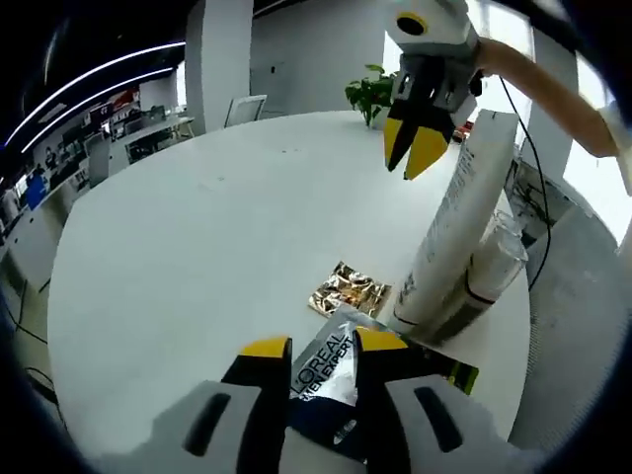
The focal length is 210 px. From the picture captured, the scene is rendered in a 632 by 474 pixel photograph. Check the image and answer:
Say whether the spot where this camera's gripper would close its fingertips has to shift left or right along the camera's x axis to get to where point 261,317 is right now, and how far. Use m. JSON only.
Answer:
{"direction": "left", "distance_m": 0.052}

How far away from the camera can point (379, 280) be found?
215mm

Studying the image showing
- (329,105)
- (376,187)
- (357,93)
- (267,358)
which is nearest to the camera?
(267,358)

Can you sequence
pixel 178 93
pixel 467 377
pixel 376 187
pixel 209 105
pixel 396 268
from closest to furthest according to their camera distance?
pixel 467 377, pixel 396 268, pixel 376 187, pixel 209 105, pixel 178 93

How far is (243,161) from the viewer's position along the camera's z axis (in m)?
0.472

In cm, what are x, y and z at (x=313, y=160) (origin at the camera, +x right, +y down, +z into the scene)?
(-1.7, -18.1, 47.8)

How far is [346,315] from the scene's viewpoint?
0.180 meters

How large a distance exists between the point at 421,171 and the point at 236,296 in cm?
20.6

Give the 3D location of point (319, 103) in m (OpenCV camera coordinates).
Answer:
(-0.013, -1.765, 2.374)

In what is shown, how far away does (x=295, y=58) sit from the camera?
2.101m

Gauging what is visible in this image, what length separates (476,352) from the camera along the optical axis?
0.465ft

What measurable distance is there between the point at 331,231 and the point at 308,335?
145 millimetres

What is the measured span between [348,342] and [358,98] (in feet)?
3.301

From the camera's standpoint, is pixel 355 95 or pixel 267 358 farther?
pixel 355 95

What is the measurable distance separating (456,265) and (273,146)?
0.590 metres

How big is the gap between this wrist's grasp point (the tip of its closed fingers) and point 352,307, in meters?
0.073

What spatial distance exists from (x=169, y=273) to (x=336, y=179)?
0.332 m

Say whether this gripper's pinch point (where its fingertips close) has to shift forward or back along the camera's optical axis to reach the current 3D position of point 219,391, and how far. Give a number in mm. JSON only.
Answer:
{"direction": "back", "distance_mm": 72}

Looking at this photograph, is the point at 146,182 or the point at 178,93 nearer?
the point at 146,182

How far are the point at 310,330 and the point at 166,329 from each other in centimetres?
14.6

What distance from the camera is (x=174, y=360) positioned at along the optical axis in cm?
12.7

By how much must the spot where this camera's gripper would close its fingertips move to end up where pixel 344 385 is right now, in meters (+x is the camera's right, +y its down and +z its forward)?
(0.021, 0.065, 0.006)

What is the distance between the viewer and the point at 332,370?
140 millimetres

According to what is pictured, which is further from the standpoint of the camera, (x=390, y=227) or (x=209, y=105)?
(x=209, y=105)

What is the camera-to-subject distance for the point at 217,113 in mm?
2088

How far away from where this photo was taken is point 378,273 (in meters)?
0.224

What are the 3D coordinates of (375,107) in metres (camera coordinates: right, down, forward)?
(0.250, -0.582, 0.789)
